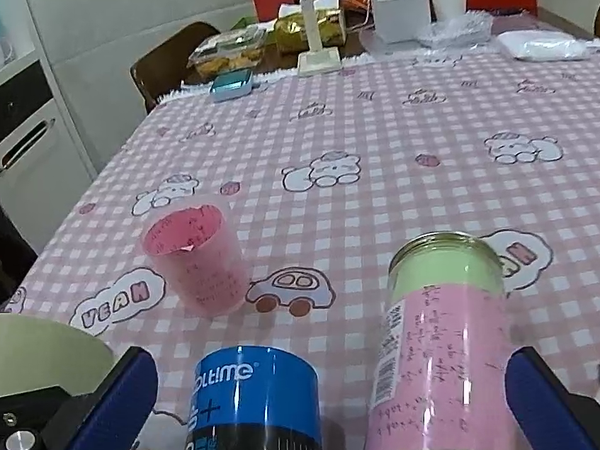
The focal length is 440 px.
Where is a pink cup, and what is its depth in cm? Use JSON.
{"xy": [190, 245], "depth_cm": 27.2}
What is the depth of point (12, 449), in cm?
6.1
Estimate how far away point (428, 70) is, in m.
0.62
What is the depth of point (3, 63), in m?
1.10
